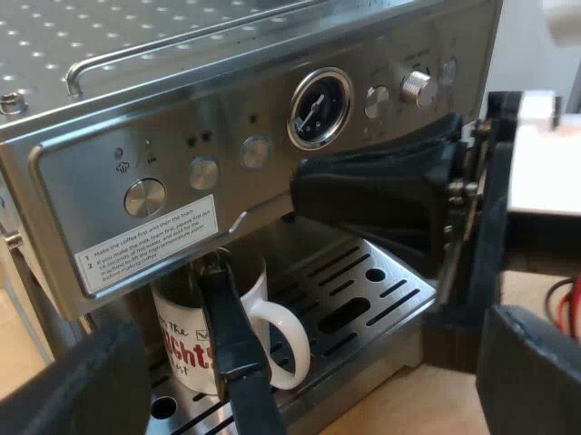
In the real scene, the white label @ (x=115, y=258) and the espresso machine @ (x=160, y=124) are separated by 6.5 centimeters, point to point.
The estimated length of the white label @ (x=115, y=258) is 6.8 centimeters.
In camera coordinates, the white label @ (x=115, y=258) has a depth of 25.0 centimeters.
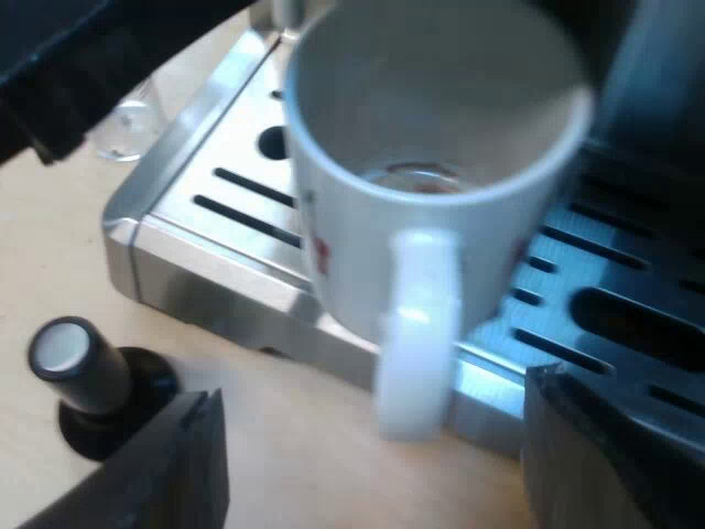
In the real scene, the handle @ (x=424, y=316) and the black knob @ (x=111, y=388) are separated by 14.8 centimeters, point to point.
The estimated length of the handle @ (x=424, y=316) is 5.6 centimeters.
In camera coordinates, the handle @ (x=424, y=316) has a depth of 16.3 centimeters.
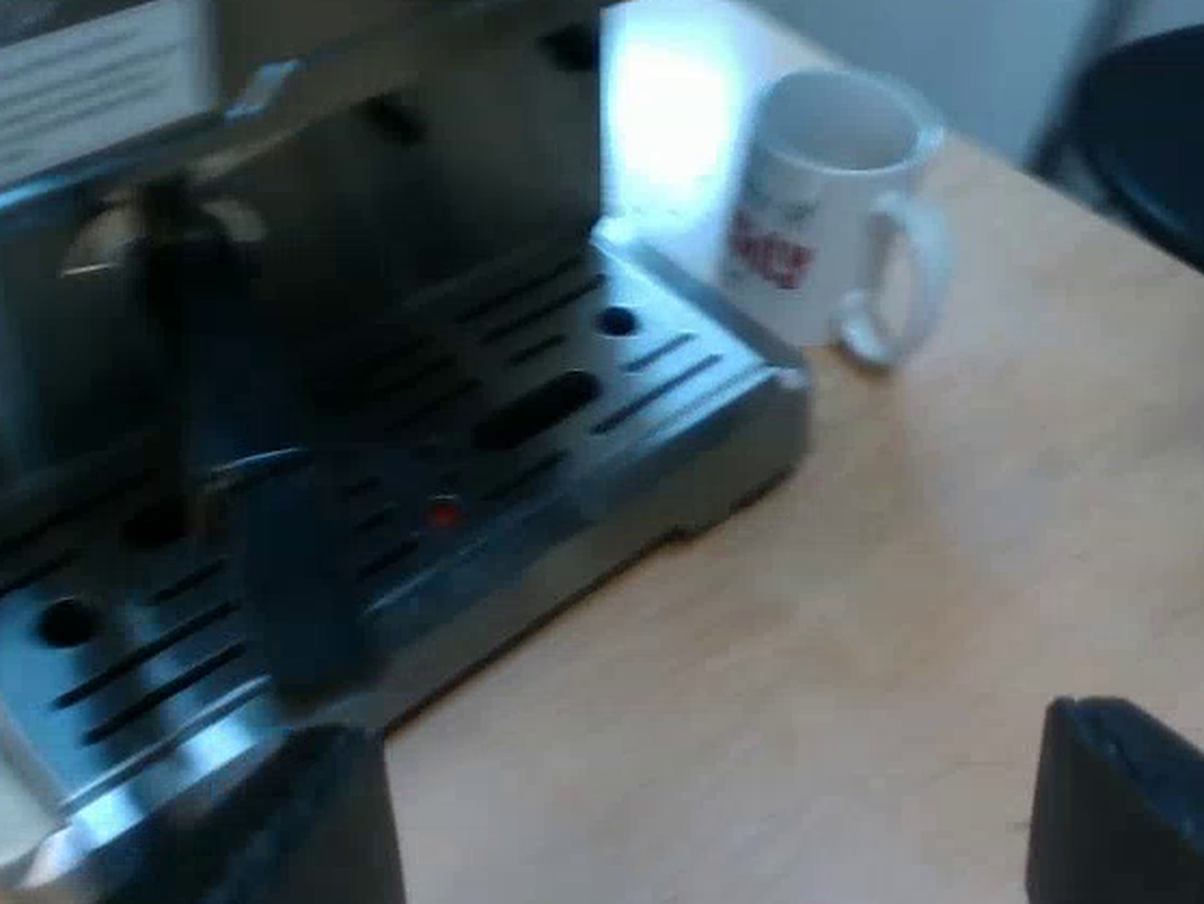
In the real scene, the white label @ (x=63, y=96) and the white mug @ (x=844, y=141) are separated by 42.0 centimeters, point to point.
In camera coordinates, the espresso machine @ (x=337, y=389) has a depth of 46.8 centimeters.
